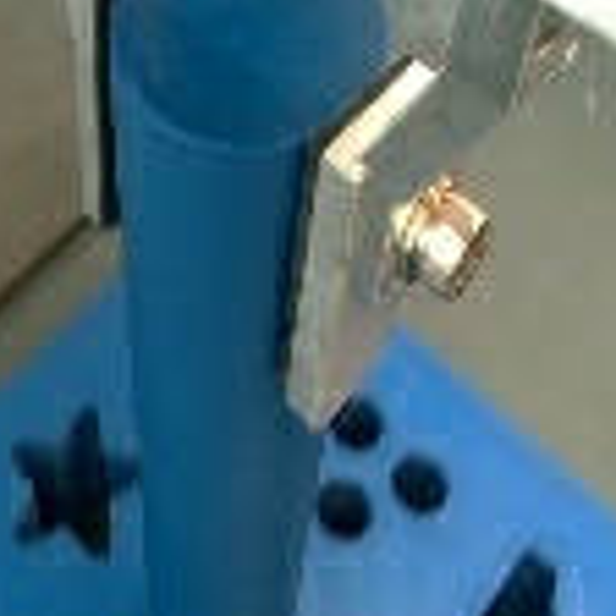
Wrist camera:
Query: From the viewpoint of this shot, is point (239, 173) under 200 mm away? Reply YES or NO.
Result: YES.
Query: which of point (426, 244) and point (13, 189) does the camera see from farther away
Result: point (13, 189)
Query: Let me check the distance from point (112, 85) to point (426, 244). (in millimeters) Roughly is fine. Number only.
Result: 47
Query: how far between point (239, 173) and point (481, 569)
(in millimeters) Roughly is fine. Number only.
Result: 183
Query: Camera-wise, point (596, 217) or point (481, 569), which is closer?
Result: point (481, 569)
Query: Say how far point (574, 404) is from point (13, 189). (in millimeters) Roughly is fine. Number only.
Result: 247
